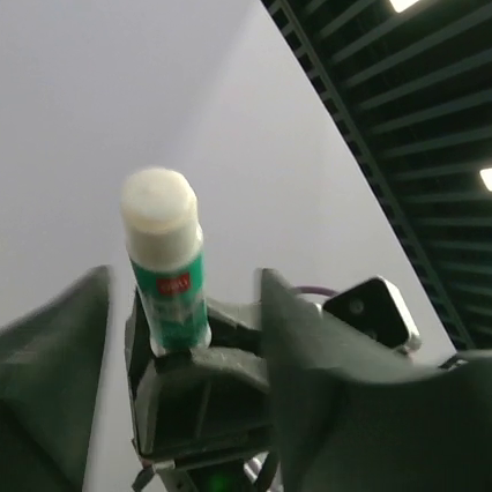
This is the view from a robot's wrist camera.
In the real world, how wide is the glue stick at (159, 200)?
A: 2 centimeters B: 8 centimeters C: 4 centimeters

A

What's the distance to the glue stick at (159, 200) from the camera position?
A: 10 centimeters B: 5 centimeters

A

